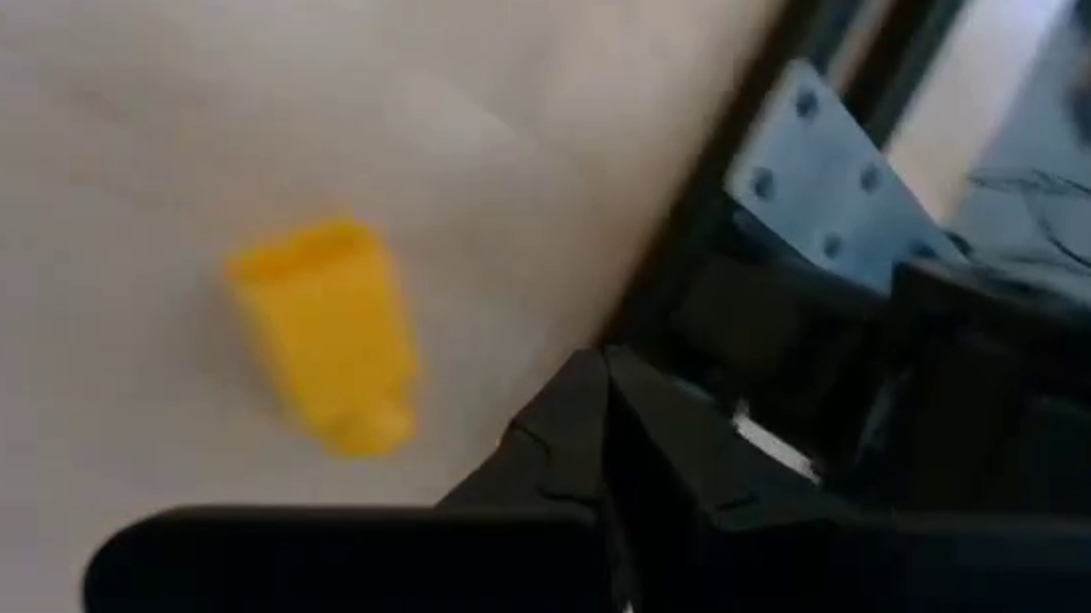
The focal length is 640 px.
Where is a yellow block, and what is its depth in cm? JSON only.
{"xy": [313, 283], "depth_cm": 15.7}
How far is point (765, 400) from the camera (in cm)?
19.3
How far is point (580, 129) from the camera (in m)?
0.200
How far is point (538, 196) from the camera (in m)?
0.200
